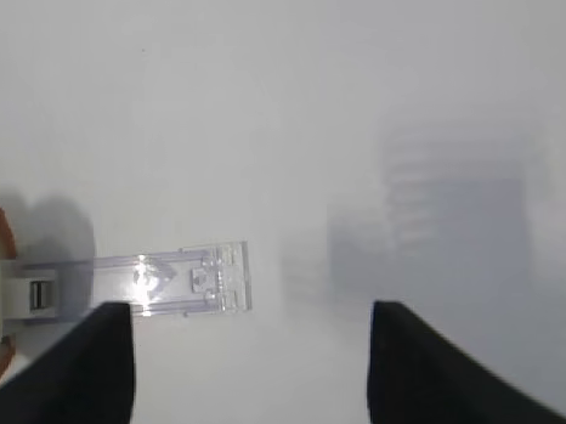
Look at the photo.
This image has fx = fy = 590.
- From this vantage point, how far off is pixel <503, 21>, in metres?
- Roughly 0.330 m.
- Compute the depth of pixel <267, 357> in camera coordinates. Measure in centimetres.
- Pixel <267, 357> sits about 32.3 cm away.
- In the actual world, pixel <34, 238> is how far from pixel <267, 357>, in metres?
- Straight line: 0.148 m.
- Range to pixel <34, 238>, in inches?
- I'd say 13.0 in.
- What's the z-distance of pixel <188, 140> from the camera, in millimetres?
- Looks like 331 mm.
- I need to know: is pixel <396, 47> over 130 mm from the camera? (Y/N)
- Y
